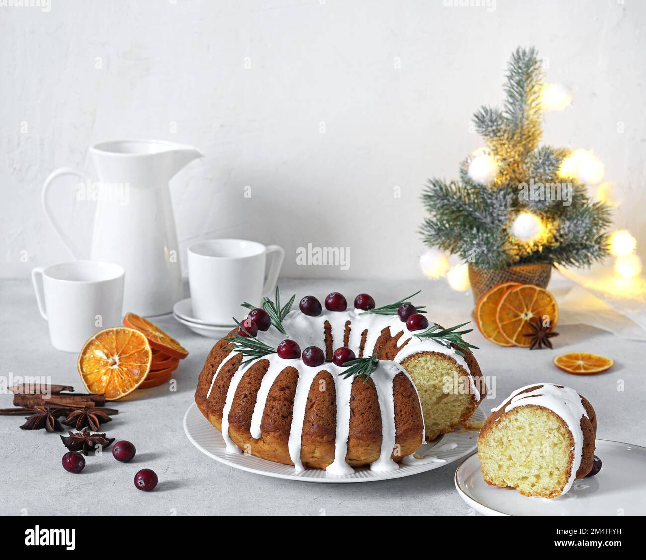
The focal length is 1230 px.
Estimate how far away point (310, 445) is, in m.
0.990
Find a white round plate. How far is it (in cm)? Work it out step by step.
Position in the image: (277, 469)
Edge pixels: (189, 439), (471, 452)
Apparent span = sqrt((471 - 189)^2 + (452 - 439)^2) = 282 px
True span ≈ 23.5 cm
Depth = focal length * true span / apparent span = 1230 * 23.5 / 282 = 102.5 cm
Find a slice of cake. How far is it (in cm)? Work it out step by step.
Position in the image: (538, 440)
Edge pixels: (483, 476), (592, 406)
Apparent span = sqrt((592 - 483)^2 + (476 - 406)^2) = 130 px
True span ≈ 10.1 cm
Depth = focal length * true span / apparent span = 1230 * 10.1 / 130 = 95.6 cm
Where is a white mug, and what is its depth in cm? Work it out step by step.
Position in the image: (230, 277)
Edge pixels: (191, 299), (282, 248)
Apparent span = sqrt((282 - 191)^2 + (299 - 248)^2) = 104 px
True span ≈ 11.3 cm
Depth = focal length * true span / apparent span = 1230 * 11.3 / 104 = 133.6 cm
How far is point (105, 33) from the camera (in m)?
1.485
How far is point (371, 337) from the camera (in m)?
1.134
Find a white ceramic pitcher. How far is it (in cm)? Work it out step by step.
Position in the image: (133, 217)
Edge pixels: (119, 141), (151, 314)
Apparent span = sqrt((151 - 119)^2 + (314 - 141)^2) = 176 px
True span ≈ 19.8 cm
Depth = focal length * true span / apparent span = 1230 * 19.8 / 176 = 138.4 cm
